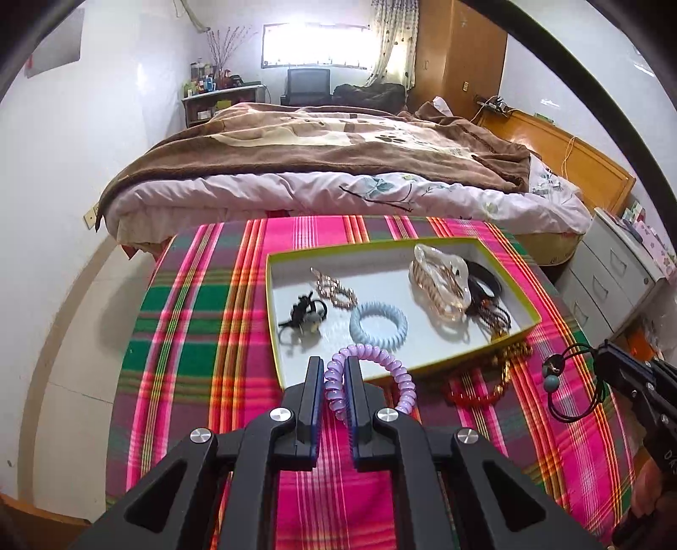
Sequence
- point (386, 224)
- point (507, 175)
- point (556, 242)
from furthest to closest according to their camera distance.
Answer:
point (507, 175), point (556, 242), point (386, 224)

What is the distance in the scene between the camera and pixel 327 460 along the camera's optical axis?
16.4 cm

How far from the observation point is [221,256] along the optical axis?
0.309m

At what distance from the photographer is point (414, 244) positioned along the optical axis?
30.2 centimetres

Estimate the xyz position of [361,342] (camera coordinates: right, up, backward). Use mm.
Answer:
(23, -41, -230)

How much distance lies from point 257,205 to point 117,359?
76.9 centimetres

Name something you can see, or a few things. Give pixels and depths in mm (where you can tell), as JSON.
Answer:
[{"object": "blue spiral tie", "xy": [378, 325]}, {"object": "yellow-rimmed shallow box", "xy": [271, 305], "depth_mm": 231}, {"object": "bed", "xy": [317, 169], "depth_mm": 639}, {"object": "gold chain", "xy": [507, 360]}, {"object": "black band", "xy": [487, 279]}, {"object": "purple spiral hair tie", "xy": [368, 380]}]

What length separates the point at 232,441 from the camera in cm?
7.0

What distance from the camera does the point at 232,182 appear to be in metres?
0.570

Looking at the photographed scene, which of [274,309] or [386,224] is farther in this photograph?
[386,224]

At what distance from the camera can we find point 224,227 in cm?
35.0

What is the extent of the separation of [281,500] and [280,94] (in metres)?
2.896

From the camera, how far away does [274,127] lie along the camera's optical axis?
2.736 feet

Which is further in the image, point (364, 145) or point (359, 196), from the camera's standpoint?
point (364, 145)

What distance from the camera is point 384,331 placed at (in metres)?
0.245

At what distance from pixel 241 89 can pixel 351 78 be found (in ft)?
3.664

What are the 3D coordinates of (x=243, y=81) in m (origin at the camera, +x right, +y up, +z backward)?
(-0.915, 2.138, -1.810)

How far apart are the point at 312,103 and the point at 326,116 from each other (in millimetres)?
1109
